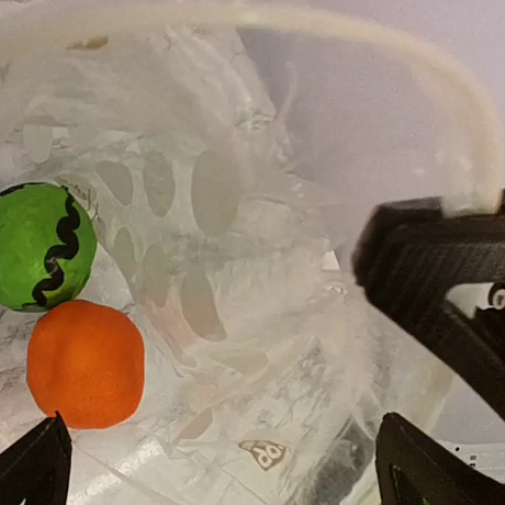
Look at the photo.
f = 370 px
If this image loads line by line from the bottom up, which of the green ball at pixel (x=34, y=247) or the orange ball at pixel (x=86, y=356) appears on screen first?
the orange ball

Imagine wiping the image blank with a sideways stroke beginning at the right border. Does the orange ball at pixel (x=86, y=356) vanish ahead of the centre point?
no

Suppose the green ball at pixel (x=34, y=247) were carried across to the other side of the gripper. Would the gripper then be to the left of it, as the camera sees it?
yes

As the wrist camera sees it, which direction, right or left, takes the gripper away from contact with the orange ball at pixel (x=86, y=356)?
right

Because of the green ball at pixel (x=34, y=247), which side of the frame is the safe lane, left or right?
right

